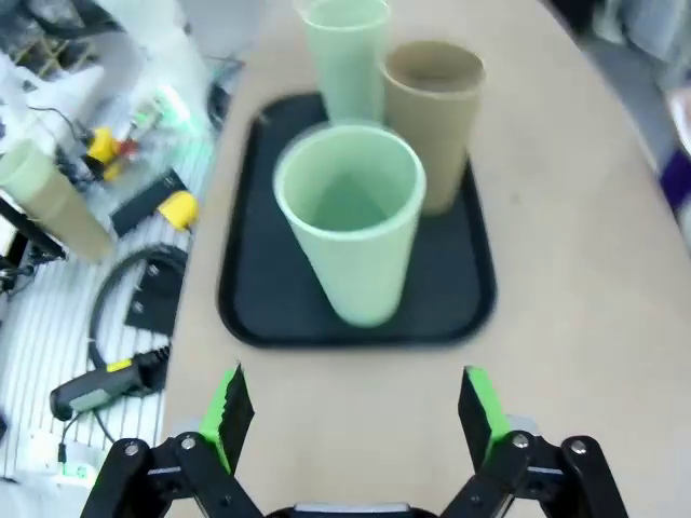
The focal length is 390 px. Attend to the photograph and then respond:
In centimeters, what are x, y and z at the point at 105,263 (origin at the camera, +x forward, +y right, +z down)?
(58.9, -42.7, -0.9)

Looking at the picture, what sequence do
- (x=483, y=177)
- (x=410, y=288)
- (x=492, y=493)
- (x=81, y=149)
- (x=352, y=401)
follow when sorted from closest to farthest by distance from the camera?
(x=492, y=493) < (x=352, y=401) < (x=410, y=288) < (x=483, y=177) < (x=81, y=149)

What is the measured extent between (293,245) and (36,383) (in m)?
0.525

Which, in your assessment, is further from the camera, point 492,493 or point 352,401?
point 352,401

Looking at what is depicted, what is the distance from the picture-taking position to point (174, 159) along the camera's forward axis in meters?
0.683

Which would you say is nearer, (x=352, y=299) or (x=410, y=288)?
(x=352, y=299)

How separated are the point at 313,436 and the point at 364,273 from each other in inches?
6.19

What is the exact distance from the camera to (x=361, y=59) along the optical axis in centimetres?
34.2

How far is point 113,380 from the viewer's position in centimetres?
44.5

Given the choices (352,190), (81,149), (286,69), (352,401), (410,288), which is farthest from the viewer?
(81,149)

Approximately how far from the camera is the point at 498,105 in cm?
47.7

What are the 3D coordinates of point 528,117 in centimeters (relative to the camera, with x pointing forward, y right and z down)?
(46.3, 23.8, -20.4)

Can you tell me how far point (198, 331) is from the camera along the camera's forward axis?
362 mm

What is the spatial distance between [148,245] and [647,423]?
0.713 metres

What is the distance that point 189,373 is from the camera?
1.121 ft

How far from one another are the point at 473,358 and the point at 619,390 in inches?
5.98

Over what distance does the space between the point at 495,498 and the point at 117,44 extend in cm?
355.8

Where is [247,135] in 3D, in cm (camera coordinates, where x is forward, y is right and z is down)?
(46.2, -13.0, -16.8)

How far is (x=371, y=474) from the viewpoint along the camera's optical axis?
29.0 centimetres

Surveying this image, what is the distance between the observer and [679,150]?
0.354 meters

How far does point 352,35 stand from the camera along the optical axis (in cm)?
31.3

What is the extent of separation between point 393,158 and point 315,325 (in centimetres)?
17.1
